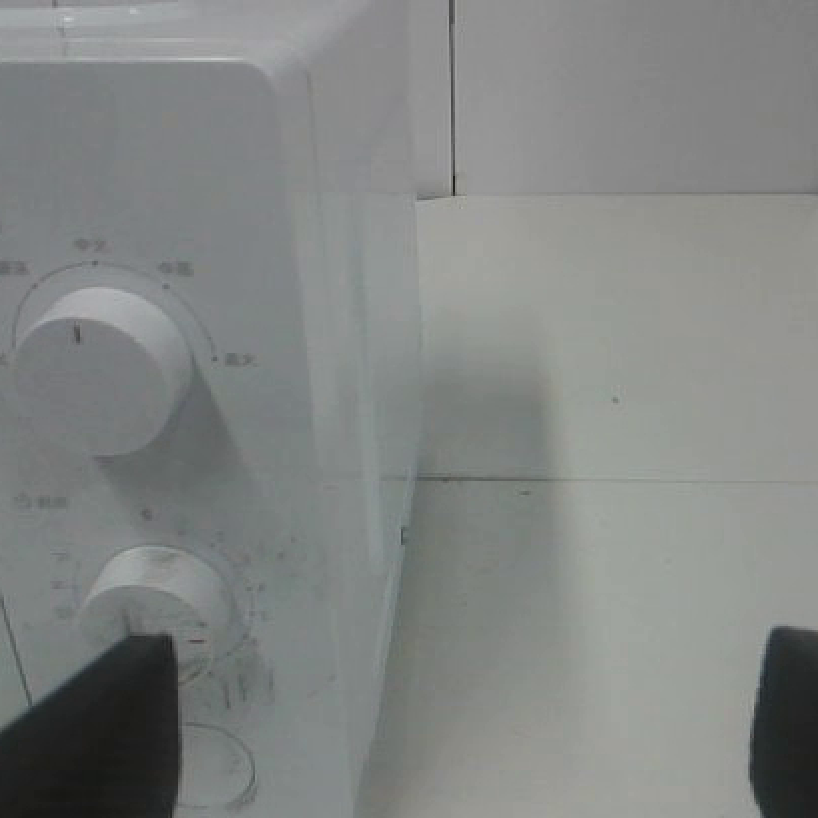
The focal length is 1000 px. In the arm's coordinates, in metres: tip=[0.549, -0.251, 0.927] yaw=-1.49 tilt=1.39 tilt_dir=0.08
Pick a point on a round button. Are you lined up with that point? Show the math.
Round button: pixel (103, 365)
Spot straight below the gripper: below the picture
Offset right in the picture ≈ -0.081 m
Offset up in the picture ≈ 0.121 m
Picture right, in the arm's axes = (cos(yaw), sin(yaw)) = (cos(-1.49), sin(-1.49)) = (0.081, -0.997)
Picture up, in the arm's axes = (-sin(yaw), cos(yaw)) = (0.997, 0.081)
Move = offset right × picture right + offset up × picture up = -0.081 × (0.081, -0.997) + 0.121 × (0.997, 0.081) = (0.114, 0.091) m
Goal = tip + move = (0.549, -0.251) + (0.114, 0.091) = (0.663, -0.160) m
Distance to move = √(0.114² + 0.091²) = 0.146 m
Lined up (within 0.02 m)? 0.146 ≥ 0.02, so no
